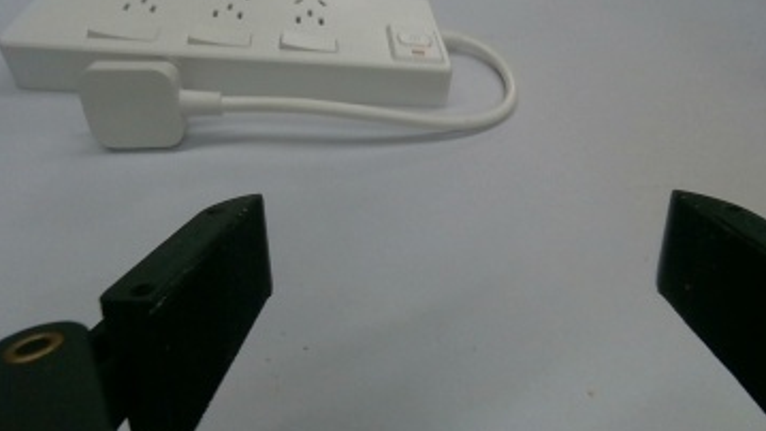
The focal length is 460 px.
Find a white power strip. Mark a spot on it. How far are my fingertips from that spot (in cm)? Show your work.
Where the fingertips would meet: at (453, 218), depth ≈ 11.4 cm
White power strip: at (254, 39), depth ≈ 23.8 cm
Ahead = object depth - fingertip depth = 23.8 - 11.4 = 12.4 cm
Right of the fingertips ≈ -9.2 cm
Down from the fingertips ≈ -8.4 cm
Total distance = sqrt(ahead^2 + right^2 + down^2) = sqrt(12.4^2 + (-9.2)^2 + (-8.4)^2) = 17.6 cm
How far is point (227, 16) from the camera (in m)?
0.25
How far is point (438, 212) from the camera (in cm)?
21.0
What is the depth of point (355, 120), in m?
0.24
